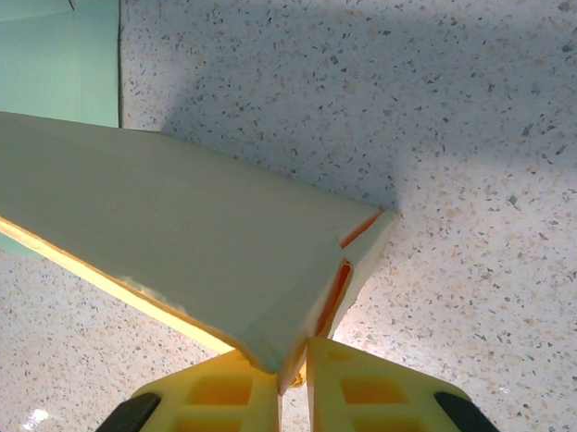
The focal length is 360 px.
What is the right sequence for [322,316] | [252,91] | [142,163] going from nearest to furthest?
[322,316] → [142,163] → [252,91]

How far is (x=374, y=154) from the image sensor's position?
0.614 ft

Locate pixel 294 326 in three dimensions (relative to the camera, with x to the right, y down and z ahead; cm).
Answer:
(0.1, 2.4, 7.7)

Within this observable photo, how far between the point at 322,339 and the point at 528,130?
0.469 feet

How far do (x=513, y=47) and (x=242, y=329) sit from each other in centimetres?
17.4

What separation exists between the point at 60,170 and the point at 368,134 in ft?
0.452

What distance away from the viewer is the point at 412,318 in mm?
187

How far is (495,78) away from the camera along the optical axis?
16.5cm

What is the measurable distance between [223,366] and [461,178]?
0.148m

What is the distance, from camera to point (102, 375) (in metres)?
0.270

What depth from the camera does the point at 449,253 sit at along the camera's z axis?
0.178 m

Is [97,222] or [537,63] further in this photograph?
[537,63]

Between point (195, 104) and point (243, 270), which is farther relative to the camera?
point (195, 104)

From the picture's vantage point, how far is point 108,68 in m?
0.242

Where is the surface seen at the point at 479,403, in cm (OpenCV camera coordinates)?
(9.6, 9.5, 17.9)

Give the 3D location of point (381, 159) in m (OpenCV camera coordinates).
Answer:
(0.048, -0.029, 0.186)

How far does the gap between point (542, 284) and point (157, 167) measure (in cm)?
17.7

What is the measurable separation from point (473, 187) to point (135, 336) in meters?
0.236

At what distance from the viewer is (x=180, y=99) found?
225mm

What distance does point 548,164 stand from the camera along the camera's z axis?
161 mm

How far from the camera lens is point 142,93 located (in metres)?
0.235

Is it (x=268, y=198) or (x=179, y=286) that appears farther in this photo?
(x=268, y=198)

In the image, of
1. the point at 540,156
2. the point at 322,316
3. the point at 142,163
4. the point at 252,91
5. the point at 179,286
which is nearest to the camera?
the point at 179,286
